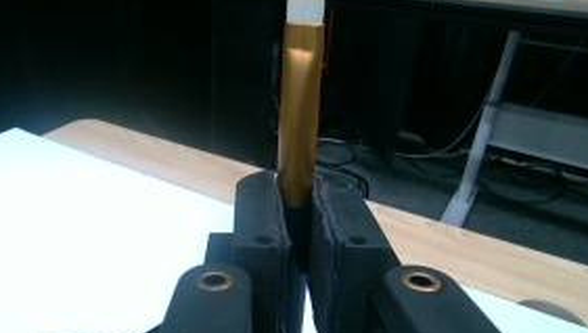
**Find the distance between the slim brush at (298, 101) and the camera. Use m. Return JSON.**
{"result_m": 0.10}

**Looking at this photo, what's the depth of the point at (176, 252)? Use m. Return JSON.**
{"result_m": 0.33}

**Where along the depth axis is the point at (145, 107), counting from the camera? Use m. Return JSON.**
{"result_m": 1.58}

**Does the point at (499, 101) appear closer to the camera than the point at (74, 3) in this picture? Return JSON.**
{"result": false}

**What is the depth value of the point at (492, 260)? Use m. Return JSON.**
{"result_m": 0.37}

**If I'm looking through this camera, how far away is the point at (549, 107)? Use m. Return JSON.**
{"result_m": 1.53}

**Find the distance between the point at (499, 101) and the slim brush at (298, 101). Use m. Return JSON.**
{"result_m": 1.52}

